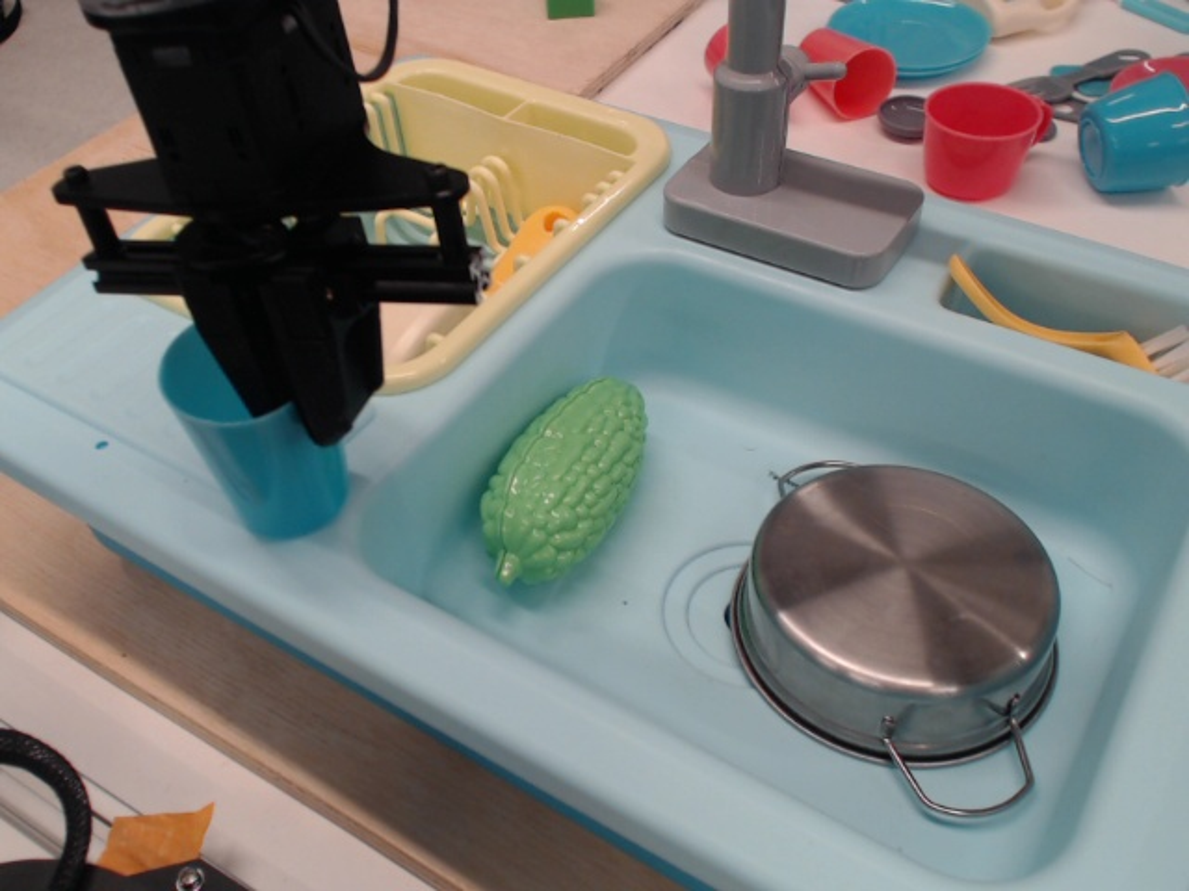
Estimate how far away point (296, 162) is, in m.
0.243
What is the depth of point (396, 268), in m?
0.252
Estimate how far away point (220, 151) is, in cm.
23.6
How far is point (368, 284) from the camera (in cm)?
25.8
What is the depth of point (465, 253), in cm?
25.0
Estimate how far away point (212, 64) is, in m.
0.222
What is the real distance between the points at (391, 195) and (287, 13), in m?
0.043
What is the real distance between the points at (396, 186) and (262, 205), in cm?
2.9
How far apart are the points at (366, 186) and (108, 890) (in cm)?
17.5
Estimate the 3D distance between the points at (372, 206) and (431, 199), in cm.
1.3
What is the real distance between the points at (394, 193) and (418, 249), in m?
0.020
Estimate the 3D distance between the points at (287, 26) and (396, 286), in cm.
5.9
